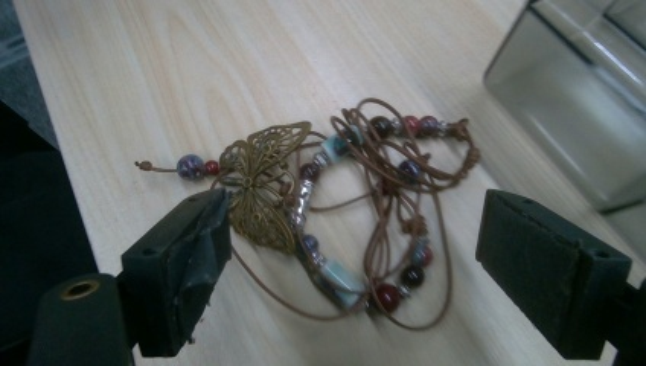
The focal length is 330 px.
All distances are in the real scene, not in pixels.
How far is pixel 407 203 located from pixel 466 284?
3.4 cm

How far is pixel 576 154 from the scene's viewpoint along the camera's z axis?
4.76 inches

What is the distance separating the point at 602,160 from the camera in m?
0.119

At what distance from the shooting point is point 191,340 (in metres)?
0.112

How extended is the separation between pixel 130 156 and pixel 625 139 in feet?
0.628

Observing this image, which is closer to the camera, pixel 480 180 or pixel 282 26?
pixel 480 180

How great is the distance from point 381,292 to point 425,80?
8.8 cm

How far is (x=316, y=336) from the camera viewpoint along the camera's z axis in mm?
111

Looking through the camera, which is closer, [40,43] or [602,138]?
[602,138]

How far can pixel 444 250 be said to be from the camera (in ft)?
0.384

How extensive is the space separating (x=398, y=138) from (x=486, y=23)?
7.0 centimetres

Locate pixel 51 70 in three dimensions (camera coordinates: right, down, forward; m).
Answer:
(-0.127, -0.052, 0.154)

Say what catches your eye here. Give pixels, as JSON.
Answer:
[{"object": "necklace", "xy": [343, 212]}]

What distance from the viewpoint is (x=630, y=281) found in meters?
0.110

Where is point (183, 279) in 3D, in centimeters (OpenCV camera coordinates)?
(-2.8, 1.9, 6.6)

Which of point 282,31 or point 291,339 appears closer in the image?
point 291,339

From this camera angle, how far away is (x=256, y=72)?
0.146 m

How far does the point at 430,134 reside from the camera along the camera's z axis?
131mm
